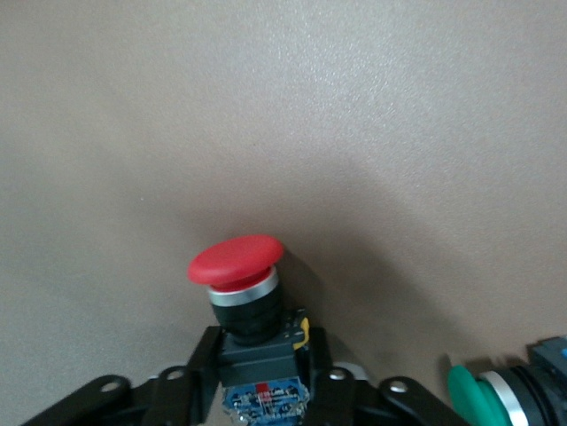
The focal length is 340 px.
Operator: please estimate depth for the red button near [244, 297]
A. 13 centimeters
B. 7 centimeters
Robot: A
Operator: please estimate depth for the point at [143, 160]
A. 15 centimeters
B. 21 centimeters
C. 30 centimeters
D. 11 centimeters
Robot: A
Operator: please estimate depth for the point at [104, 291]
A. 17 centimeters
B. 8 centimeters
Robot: A
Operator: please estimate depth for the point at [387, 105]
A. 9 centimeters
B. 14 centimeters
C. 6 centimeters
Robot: B
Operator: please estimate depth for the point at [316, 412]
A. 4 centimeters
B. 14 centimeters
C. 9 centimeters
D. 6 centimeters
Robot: C
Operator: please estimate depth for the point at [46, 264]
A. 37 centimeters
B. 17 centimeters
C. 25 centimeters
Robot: B
